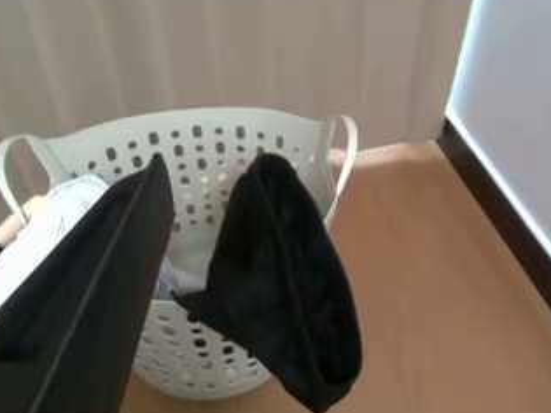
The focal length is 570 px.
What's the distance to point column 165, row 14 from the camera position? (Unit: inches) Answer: roughly 38.4 inches
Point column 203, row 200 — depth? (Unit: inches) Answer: roughly 40.3 inches
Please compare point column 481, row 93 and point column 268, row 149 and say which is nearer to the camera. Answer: point column 268, row 149
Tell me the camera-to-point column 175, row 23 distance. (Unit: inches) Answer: roughly 39.0 inches
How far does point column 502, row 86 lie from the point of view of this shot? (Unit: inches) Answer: roughly 41.2 inches
